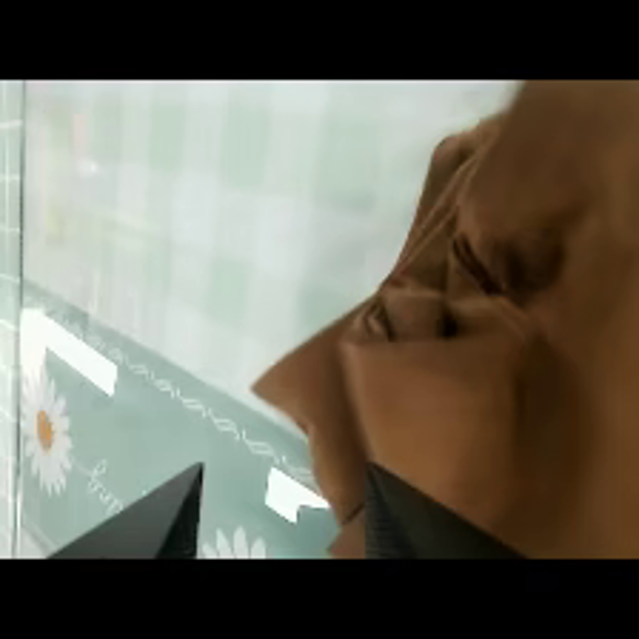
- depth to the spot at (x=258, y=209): 0.35 m
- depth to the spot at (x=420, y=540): 0.14 m
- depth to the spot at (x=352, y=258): 0.30 m
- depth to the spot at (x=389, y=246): 0.28 m
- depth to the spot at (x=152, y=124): 0.42 m
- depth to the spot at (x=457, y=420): 0.24 m
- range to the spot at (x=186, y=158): 0.39 m
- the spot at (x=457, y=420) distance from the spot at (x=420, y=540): 0.11 m
